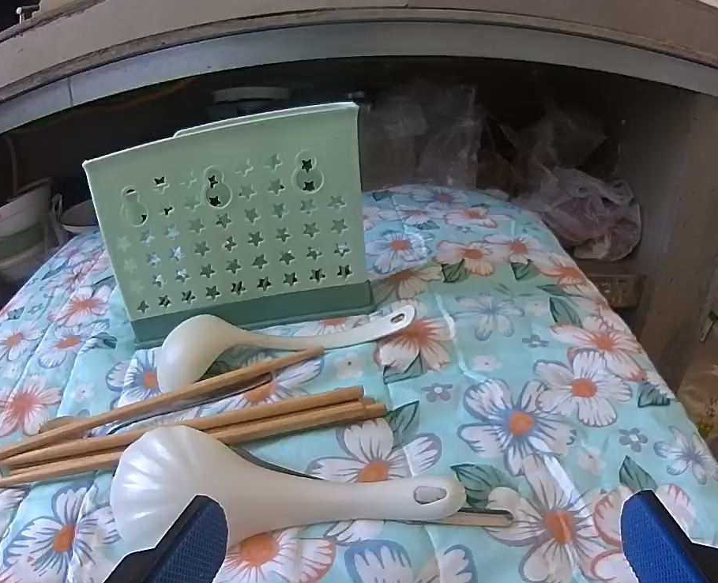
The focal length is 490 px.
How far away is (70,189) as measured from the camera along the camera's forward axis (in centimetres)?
79.4

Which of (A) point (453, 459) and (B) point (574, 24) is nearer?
(A) point (453, 459)

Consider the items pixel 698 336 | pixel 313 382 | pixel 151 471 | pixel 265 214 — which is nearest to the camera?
pixel 151 471

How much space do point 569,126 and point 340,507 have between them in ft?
2.242

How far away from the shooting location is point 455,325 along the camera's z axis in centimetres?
31.3

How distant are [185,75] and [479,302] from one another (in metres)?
0.384

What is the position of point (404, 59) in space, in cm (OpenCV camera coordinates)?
(6.5, -39.8, 76.1)

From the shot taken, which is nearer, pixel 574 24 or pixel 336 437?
pixel 336 437

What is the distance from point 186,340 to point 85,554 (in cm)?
14.0

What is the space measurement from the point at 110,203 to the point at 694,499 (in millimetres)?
387

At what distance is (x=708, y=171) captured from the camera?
515 mm

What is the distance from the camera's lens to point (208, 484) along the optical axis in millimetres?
189

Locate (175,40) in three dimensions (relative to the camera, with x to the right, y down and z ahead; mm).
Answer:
(-181, -244, 400)

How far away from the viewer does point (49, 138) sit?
3.074ft

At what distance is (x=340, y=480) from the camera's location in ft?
0.683

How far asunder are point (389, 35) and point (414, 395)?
37.0 cm

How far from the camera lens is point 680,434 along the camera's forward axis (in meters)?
0.228

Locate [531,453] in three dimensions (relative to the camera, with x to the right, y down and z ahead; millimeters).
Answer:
(86, 80, 222)

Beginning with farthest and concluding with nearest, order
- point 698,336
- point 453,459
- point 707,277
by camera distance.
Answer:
point 698,336 > point 707,277 > point 453,459

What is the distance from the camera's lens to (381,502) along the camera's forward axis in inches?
7.67

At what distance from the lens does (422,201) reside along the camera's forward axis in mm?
526

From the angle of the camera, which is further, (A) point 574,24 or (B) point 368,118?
(B) point 368,118

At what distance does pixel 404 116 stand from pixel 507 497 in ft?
1.890
